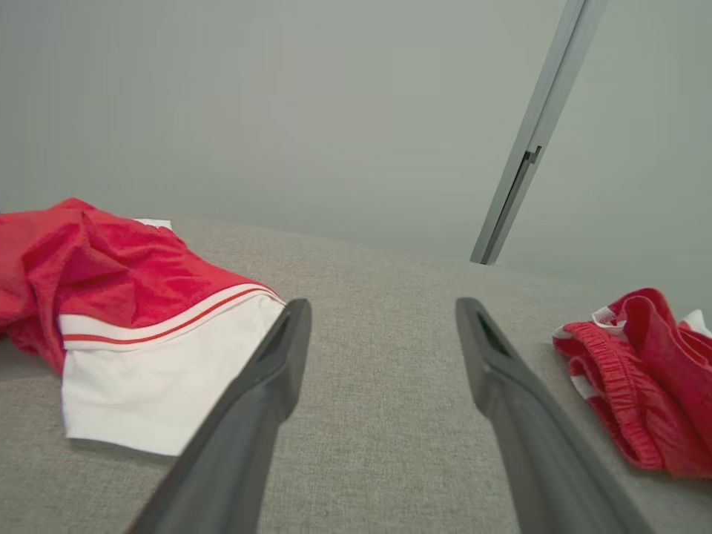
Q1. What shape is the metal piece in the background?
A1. It is a long, narrow, straight strip.

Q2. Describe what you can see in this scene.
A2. A wrist camera looks out over a grey textured surface, with two dark gripper fingers reaching in from the bottom. Red and white fabric lies on the left, and a bunched-up red piece with some white lies at the right edge. Behind the surface is a plain pale backdrop with a slanted metal strip.

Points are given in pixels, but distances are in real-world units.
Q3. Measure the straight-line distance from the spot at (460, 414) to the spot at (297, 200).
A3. Roughly 0.563 metres.

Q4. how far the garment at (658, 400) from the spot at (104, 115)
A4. Around 0.821 metres, point to point.

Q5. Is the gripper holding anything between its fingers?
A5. No, there is nothing between the gripper's fingers.

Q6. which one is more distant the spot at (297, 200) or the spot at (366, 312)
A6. It would be the spot at (297, 200).

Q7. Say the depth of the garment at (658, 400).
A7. Around 0.202 metres.

